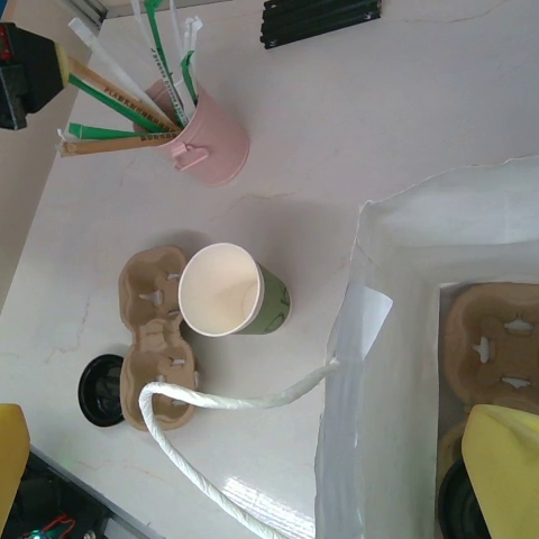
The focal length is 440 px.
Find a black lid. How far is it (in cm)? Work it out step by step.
Position in the image: (96, 387)
Endpoints: (100, 355), (101, 426)
Size in the image = √((101 − 100)² + (426 − 355)²) = 71 px
Physical size ≈ 8.7 cm
Depth = focal length × physical size / size in the image = 440 × 8.7 / 71 = 53.9 cm
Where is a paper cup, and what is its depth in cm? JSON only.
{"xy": [225, 294], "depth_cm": 48.4}
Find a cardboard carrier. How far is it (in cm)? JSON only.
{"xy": [517, 354], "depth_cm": 37.1}
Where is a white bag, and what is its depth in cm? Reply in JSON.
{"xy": [410, 258], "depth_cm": 27.4}
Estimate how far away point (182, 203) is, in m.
0.598
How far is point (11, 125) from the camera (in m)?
0.313
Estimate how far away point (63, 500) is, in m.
0.563
